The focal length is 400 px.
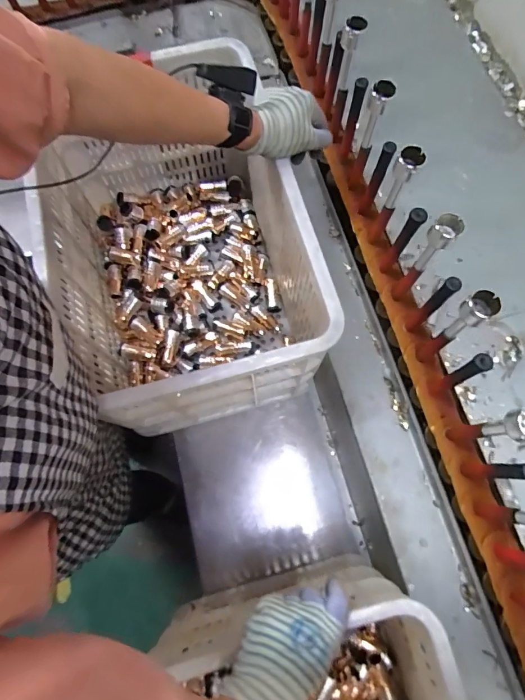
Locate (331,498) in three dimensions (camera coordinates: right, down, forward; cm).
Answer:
(12.5, 26.7, 72.1)

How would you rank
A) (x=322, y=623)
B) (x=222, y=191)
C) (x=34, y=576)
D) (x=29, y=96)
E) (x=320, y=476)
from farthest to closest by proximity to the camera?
1. (x=222, y=191)
2. (x=320, y=476)
3. (x=322, y=623)
4. (x=29, y=96)
5. (x=34, y=576)

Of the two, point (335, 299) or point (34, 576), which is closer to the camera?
point (34, 576)

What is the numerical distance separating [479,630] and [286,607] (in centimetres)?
27.9

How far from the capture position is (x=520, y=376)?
58.0cm

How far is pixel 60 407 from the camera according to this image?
1.050 ft

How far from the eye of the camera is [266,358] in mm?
471

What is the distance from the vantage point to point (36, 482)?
26.5 cm

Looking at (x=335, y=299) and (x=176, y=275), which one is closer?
(x=335, y=299)

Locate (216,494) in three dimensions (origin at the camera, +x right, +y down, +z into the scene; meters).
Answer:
(-0.087, 0.269, 0.746)

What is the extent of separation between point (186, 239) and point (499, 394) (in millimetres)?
623

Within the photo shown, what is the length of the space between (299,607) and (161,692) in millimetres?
229

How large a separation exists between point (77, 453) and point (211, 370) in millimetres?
171

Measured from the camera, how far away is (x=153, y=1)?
0.816m

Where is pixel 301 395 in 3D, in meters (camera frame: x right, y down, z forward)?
(0.074, 0.085, 0.755)

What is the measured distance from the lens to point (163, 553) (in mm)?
1201

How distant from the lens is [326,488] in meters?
0.726

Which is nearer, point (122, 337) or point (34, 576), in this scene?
point (34, 576)

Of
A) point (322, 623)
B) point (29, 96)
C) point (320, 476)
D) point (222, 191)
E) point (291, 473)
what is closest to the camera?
point (29, 96)

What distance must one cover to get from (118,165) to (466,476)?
80.3cm

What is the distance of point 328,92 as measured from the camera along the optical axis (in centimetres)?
76.4

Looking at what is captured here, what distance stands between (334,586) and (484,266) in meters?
0.522

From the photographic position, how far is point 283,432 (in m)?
0.761
